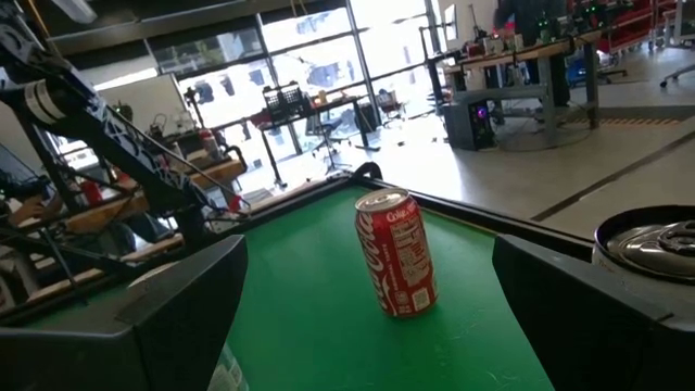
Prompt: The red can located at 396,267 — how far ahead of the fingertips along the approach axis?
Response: Around 18.4 cm.

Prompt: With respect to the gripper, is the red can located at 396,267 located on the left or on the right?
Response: Right.

